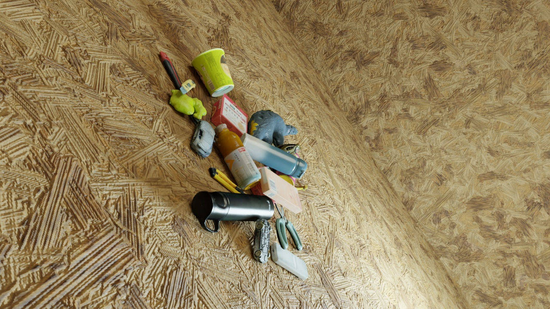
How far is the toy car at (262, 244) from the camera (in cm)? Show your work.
Edge pixels: (263, 219), (260, 262)
Actual size across the line of sight ~ 10.4 cm
Size in the image = sqrt((263 - 260)**2 + (262 - 219)**2) = 43 px
Focal length ~ 390 px
Distance = focal length * actual size / size in the image = 390 * 10.4 / 43 = 94.3 cm
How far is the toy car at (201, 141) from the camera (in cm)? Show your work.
Edge pixels: (209, 123), (198, 155)
Actual size across the line of sight ~ 8.6 cm
Size in the image = sqrt((209 - 198)**2 + (155 - 123)**2) = 34 px
Distance = focal length * actual size / size in the image = 390 * 8.6 / 34 = 98.6 cm
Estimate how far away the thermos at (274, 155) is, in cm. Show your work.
Edge pixels: (240, 139), (306, 170)
Actual size across the line of sight ~ 21.4 cm
Size in the image = sqrt((306 - 240)**2 + (170 - 139)**2) = 73 px
Distance = focal length * actual size / size in the image = 390 * 21.4 / 73 = 114.3 cm
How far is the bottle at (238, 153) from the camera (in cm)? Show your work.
Edge pixels: (220, 124), (253, 186)
Actual size across the line of sight ~ 19.2 cm
Size in the image = sqrt((253 - 220)**2 + (186 - 124)**2) = 70 px
Distance = focal length * actual size / size in the image = 390 * 19.2 / 70 = 107.0 cm
